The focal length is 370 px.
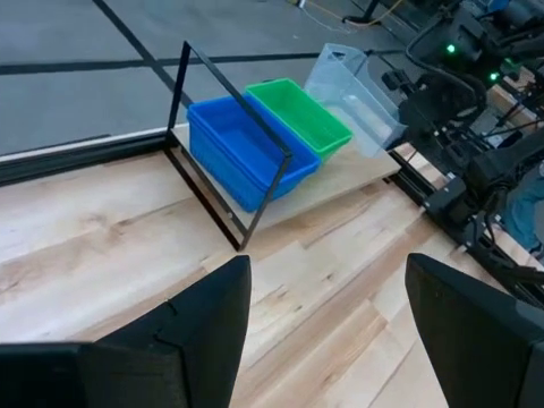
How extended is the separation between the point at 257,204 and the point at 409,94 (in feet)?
0.97

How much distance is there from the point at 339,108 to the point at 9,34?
2.10 m

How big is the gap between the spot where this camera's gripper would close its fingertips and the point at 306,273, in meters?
0.42

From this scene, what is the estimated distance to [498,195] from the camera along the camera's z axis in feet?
2.12

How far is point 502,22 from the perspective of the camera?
0.46 meters

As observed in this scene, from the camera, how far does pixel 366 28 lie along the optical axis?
474.0 centimetres

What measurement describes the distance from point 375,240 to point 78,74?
6.345 feet

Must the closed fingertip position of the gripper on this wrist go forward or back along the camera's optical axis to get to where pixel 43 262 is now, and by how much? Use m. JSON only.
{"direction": "forward", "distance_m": 0.285}

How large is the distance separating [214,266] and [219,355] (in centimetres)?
40.0

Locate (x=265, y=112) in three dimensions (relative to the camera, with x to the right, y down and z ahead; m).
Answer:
(-0.008, -0.131, 0.529)

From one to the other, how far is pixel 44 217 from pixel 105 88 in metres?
1.77

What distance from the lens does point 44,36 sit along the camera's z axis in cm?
205.5

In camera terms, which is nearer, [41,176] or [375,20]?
[41,176]

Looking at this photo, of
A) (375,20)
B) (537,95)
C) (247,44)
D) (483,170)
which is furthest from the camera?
(375,20)

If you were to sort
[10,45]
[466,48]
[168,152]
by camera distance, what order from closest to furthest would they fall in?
[466,48] < [168,152] < [10,45]

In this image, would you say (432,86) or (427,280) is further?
(432,86)

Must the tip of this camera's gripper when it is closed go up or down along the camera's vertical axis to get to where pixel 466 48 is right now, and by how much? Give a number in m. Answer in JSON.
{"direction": "up", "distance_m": 0.216}

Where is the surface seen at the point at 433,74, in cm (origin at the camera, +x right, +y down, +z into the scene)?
(21.7, -17.4, 47.9)

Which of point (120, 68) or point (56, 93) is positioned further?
point (120, 68)

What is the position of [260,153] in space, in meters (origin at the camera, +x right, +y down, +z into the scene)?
(-0.017, -0.075, 0.547)

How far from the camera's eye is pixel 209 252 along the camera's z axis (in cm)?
48.0

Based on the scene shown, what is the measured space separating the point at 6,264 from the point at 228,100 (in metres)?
0.31

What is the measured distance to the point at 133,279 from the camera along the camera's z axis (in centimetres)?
41.8

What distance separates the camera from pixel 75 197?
1.501 ft

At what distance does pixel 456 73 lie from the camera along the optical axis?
1.537 ft

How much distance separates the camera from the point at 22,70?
1.82 metres

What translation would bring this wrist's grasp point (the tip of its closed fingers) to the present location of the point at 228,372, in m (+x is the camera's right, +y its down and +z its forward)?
(-0.027, 0.018, -0.025)
